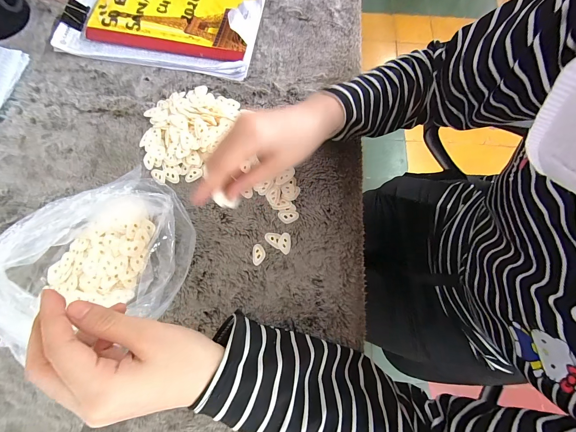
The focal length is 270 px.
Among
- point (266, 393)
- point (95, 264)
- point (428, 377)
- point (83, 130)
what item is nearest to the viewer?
point (266, 393)

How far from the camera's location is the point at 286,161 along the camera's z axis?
9.97 inches

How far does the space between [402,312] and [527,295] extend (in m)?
0.274

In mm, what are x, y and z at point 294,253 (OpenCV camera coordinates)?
(9, 46, 329)

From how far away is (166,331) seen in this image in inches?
7.62

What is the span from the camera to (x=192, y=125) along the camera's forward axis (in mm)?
364

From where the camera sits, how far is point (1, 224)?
329mm

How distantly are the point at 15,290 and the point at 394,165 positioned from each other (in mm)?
1195

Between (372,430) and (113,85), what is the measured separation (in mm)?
530

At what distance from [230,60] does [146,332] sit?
38.5 cm

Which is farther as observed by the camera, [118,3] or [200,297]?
[118,3]

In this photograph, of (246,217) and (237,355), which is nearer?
(237,355)

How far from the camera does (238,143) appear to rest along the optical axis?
8.74 inches

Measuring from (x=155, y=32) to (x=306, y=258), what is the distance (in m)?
0.408

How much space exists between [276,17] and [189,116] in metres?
0.237

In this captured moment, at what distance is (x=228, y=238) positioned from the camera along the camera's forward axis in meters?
0.334

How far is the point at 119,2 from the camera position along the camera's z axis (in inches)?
16.56

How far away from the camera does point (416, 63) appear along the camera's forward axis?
0.326 metres

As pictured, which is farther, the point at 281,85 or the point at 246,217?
the point at 281,85

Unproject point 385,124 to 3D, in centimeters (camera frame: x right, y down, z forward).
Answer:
(12.8, -12.0, 34.7)

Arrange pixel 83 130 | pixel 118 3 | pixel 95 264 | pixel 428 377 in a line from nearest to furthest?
pixel 95 264 < pixel 83 130 < pixel 118 3 < pixel 428 377

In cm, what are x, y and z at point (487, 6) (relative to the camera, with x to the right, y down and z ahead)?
(113.7, -119.1, 151.3)

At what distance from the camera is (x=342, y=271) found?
12.80 inches
